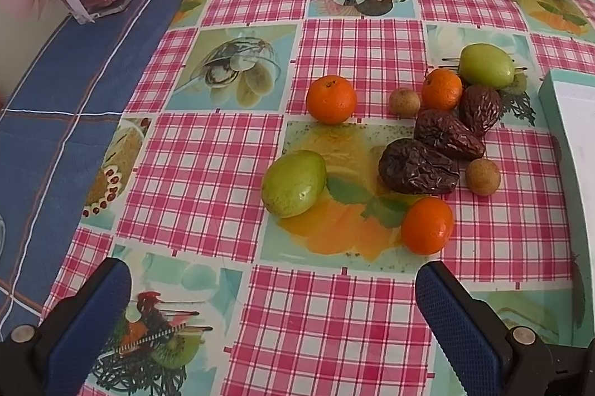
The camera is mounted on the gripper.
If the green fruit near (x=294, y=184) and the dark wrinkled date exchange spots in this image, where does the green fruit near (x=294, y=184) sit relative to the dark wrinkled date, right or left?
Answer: Right
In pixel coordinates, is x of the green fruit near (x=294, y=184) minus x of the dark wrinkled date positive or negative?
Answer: Negative
